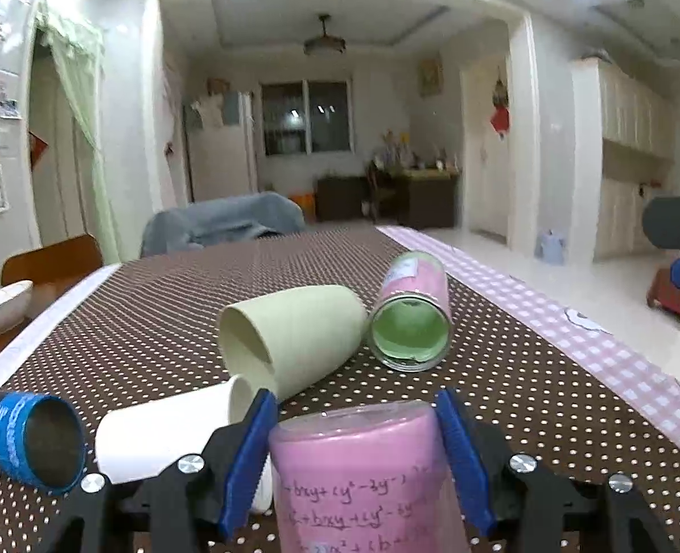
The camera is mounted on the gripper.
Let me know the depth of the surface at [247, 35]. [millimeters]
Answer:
3471
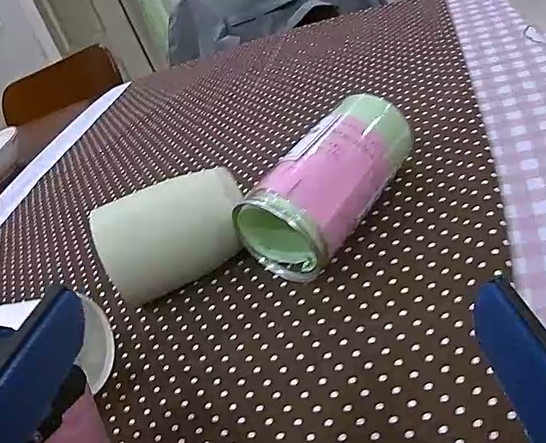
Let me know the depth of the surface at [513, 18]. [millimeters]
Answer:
504
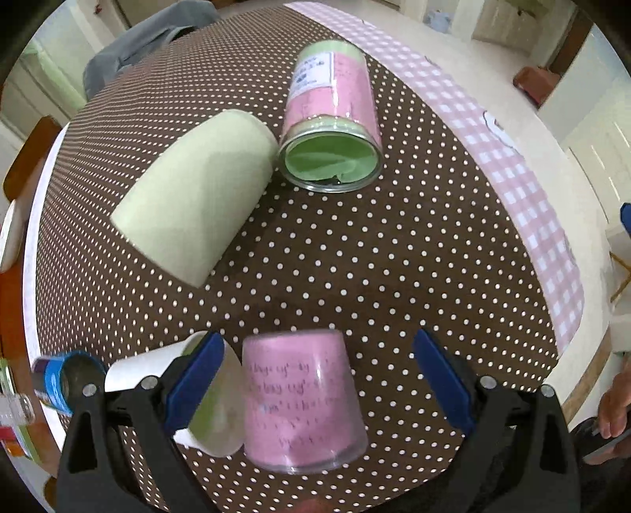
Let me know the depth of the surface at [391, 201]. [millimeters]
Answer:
161
